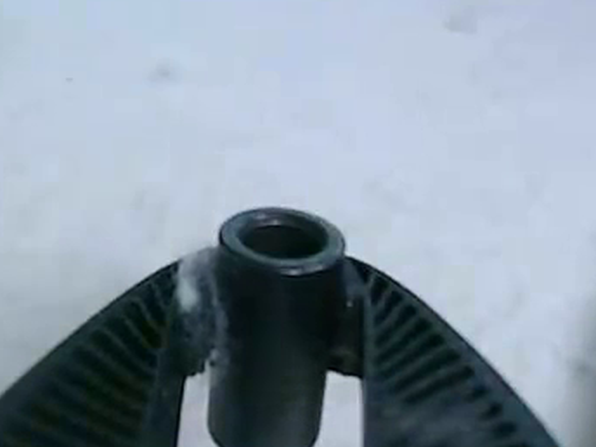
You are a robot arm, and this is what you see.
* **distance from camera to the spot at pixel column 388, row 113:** 32.2 cm.
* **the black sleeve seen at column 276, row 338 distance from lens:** 11.7 cm.
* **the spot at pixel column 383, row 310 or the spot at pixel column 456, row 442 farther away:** The spot at pixel column 383, row 310.
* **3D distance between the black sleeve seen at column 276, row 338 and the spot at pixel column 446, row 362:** 2.6 cm.
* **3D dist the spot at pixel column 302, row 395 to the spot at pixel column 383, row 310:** 2.0 cm.
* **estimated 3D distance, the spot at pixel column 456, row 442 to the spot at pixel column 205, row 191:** 19.6 cm.
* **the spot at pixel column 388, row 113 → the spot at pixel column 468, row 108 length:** 3.7 cm.
